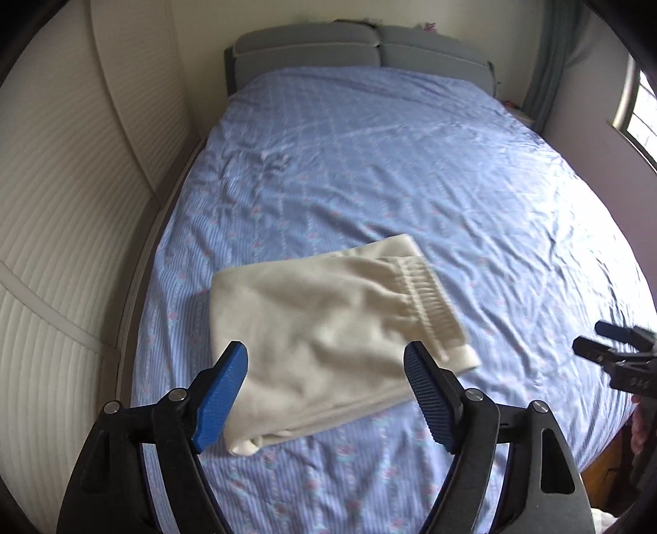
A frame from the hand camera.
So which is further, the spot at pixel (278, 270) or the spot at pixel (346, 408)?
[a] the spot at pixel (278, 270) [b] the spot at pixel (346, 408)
a

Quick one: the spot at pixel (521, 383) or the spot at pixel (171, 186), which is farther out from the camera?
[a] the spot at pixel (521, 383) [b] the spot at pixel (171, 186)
b

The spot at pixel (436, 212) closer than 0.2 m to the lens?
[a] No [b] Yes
a

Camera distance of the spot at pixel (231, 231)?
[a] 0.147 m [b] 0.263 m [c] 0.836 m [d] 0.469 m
d

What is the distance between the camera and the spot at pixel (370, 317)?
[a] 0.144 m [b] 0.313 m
b

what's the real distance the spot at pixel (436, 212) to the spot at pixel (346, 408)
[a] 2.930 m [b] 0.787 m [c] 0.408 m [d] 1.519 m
c

